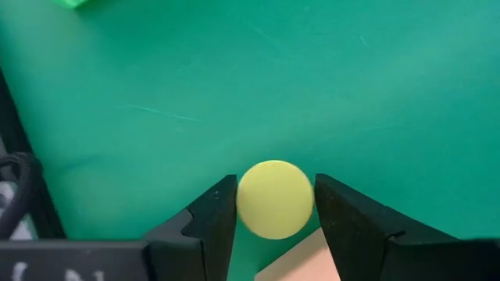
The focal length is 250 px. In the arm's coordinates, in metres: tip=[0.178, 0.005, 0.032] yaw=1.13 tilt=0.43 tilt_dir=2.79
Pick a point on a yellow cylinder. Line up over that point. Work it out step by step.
Yellow cylinder: pixel (273, 198)
Spot straight below the gripper: (275, 187)
Offset right in the picture ≈ 0.000 m
Offset up in the picture ≈ -0.004 m
Picture right, in the arm's axes = (cos(yaw), sin(yaw)) = (cos(1.13), sin(1.13)) = (0.427, 0.904)
Picture up, in the arm's axes = (-sin(yaw), cos(yaw)) = (-0.904, 0.427)
Move = offset right * picture right + offset up * picture up = 0.000 * (0.427, 0.904) + (-0.004) * (-0.904, 0.427) = (0.004, -0.002) m
Target = tip + move = (0.178, 0.005) + (0.004, -0.002) = (0.182, 0.003) m
Length of the move = sqrt(0.004^2 + (-0.002)^2) = 0.004 m
Lined up before the move (within 0.02 m)? 0.004 < 0.02, so yes
